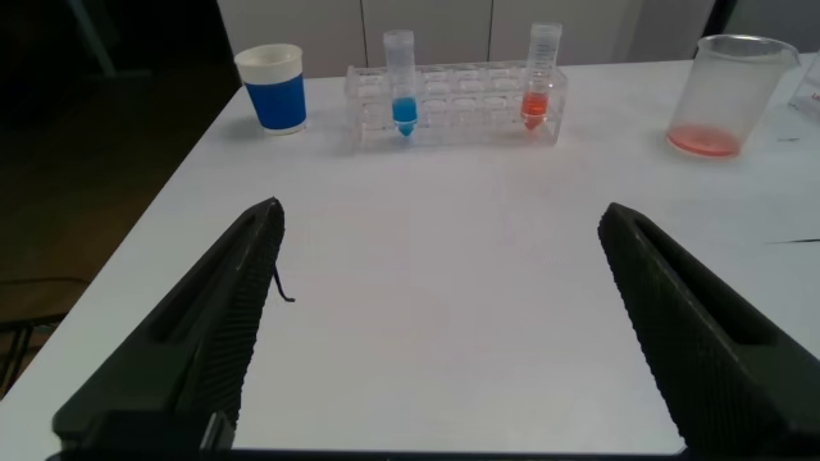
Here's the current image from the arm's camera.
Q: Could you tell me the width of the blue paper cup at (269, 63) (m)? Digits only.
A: 0.066
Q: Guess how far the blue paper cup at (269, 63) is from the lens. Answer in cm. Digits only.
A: 50.2
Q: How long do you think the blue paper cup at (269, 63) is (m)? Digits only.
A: 0.107
